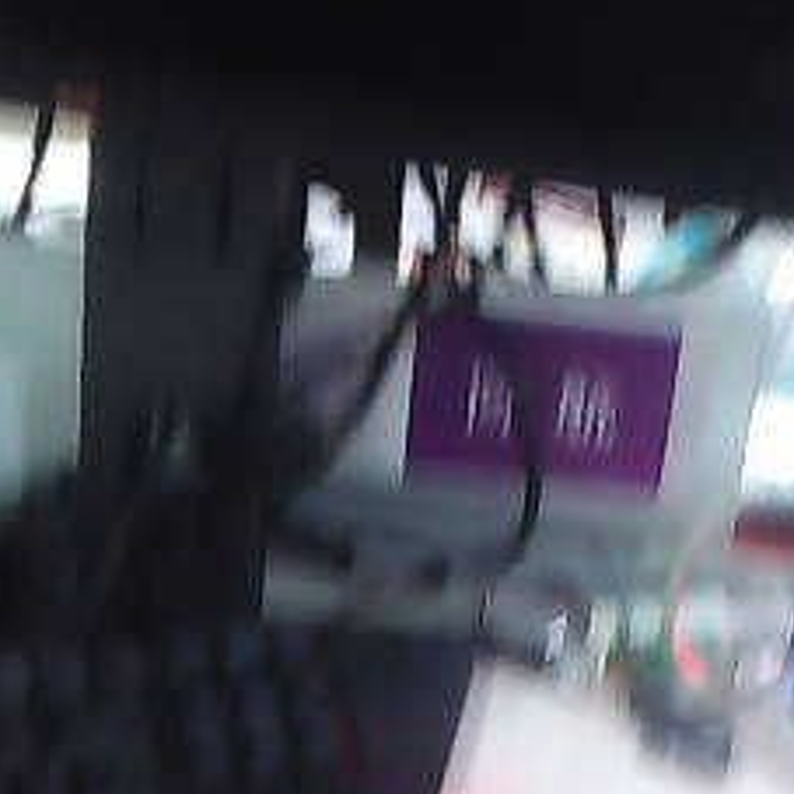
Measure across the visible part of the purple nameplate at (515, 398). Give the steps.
Actual span ~ 10.8 cm
Edges: (411, 389), (668, 412)
Apparent span = sqrt((668 - 411)**2 + (412 - 389)**2) = 258 px
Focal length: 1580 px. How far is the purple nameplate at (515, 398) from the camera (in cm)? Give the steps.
Distance from the camera = focal length * actual span / apparent span = 1580 * 10.8 / 258 = 66.1 cm
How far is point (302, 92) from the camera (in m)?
0.456
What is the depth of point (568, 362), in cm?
65.3
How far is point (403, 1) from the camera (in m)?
0.442
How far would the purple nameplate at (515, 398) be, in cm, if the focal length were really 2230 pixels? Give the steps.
Distance from the camera = focal length * actual span / apparent span = 2230 * 10.8 / 258 = 93.3 cm
